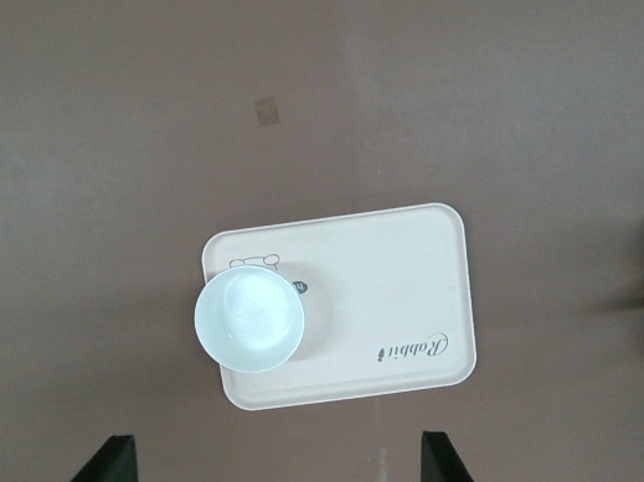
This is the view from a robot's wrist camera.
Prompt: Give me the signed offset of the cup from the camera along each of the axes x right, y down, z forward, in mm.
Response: (-73, 58, 561)

